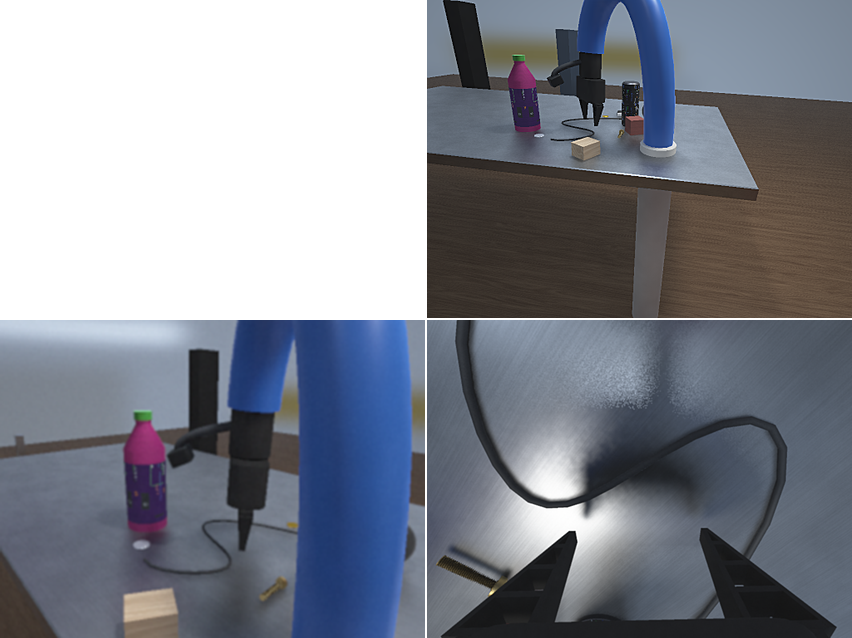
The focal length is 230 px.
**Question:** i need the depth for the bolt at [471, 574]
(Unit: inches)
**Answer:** Around 6.3 inches.

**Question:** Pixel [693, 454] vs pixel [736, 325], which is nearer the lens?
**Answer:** Pixel [736, 325].

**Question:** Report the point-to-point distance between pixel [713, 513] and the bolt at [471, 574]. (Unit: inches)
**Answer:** Around 6.9 inches.

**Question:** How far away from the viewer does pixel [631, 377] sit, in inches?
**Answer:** Around 4.6 inches.

